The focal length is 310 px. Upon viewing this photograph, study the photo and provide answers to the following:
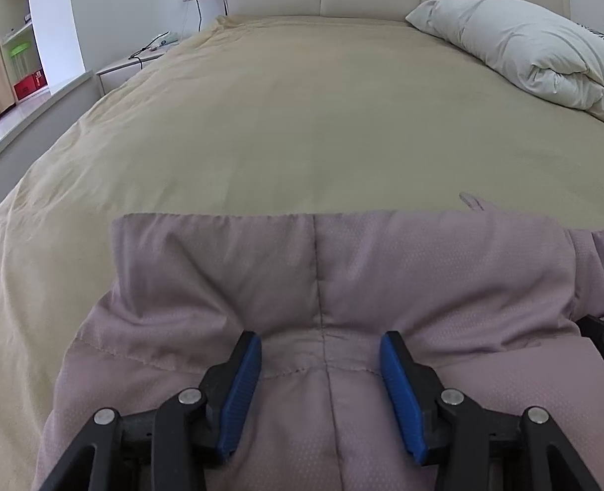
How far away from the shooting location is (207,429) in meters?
0.067

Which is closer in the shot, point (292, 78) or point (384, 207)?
point (384, 207)

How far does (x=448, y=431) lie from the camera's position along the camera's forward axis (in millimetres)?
61

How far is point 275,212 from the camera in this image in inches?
8.57

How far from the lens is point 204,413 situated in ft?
0.236

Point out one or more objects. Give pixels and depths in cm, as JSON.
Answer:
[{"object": "tan bedspread", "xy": [318, 125], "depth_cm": 31.3}]

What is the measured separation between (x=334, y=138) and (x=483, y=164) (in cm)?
15.9

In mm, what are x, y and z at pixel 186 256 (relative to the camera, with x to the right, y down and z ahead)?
(-50, 5, 125)

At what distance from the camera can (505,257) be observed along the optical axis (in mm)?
120

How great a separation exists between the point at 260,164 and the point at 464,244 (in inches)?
7.44

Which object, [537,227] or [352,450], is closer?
[352,450]

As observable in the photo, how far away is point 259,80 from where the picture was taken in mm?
433

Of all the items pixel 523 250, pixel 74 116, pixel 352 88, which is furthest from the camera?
pixel 74 116

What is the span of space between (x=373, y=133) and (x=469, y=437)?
0.299 metres

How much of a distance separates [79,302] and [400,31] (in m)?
1.220

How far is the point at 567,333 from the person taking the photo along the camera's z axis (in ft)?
0.362

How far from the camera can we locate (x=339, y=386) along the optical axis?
0.110 m

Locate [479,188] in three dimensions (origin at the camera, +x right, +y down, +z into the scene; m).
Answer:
(0.161, -0.054, 0.241)
